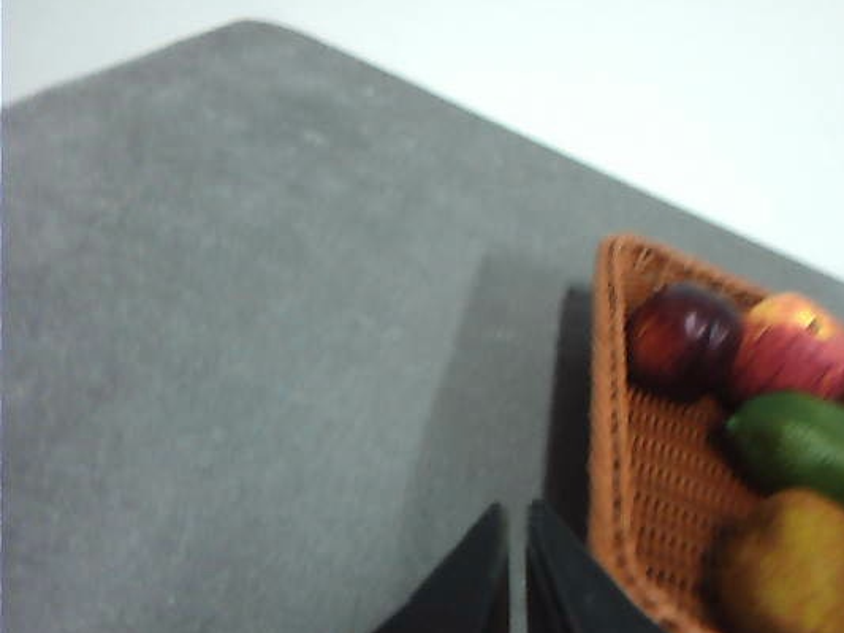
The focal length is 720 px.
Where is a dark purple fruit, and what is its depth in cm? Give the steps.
Pixel: (683, 337)
Edges: (661, 393), (701, 287)
Span in pixels = √((701 - 661)² + (393 - 287)²) = 113 px
Real span ≈ 6.1 cm
Depth = focal length × real span / span in pixels = 720 × 6.1 / 113 = 38.9 cm
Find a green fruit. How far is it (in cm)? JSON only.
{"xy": [809, 443], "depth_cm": 35.3}
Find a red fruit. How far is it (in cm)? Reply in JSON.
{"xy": [797, 347], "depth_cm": 38.8}
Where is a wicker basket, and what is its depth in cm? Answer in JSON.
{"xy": [656, 492], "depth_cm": 34.4}
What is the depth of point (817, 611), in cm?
26.9
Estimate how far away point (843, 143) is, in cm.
69.9
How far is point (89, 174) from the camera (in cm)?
37.3
